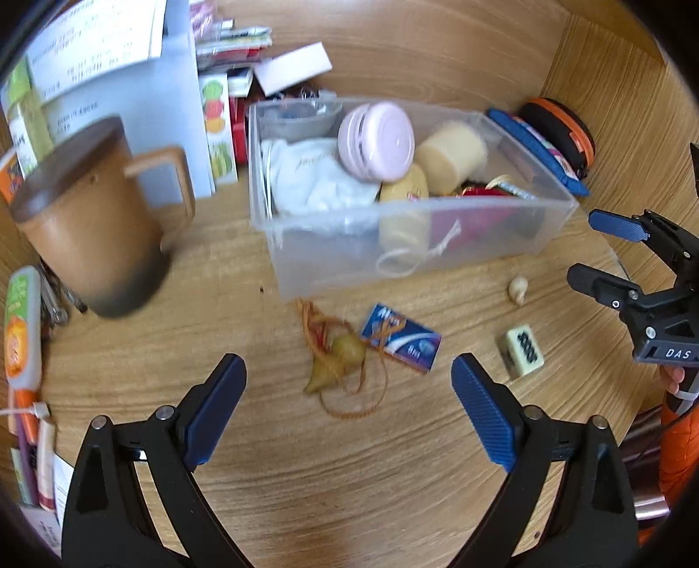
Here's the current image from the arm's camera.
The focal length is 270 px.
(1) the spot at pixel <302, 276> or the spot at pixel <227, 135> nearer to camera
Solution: The spot at pixel <302, 276>
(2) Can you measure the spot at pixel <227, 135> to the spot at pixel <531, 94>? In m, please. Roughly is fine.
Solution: ~0.52 metres
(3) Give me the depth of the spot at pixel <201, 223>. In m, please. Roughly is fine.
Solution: ~0.20 metres
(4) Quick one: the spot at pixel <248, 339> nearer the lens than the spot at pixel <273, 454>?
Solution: Nope
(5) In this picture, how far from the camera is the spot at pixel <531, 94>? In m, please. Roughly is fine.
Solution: ~0.32 metres
